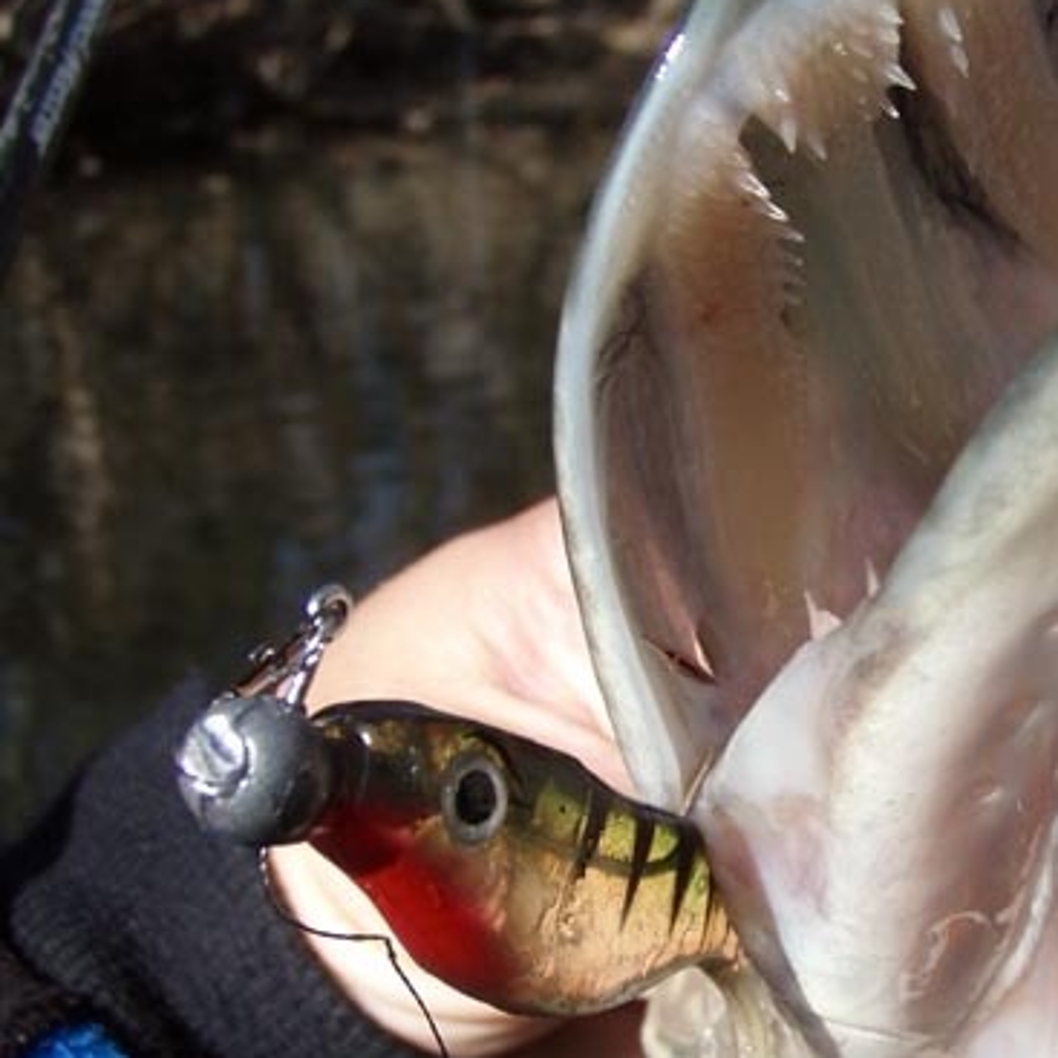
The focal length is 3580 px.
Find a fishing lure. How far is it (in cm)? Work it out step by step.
Pixel: (459, 834)
Edges: (211, 707), (725, 967)
Apparent size = √((725 − 211)² + (967 − 707)²) = 576 px
True size ≈ 7.0 cm
Distance = focal length × true size ÷ apparent size = 3580 × 7.0 ÷ 576 = 43.5 cm
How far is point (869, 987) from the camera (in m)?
0.474
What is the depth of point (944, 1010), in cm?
48.1
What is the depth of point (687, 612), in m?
0.502
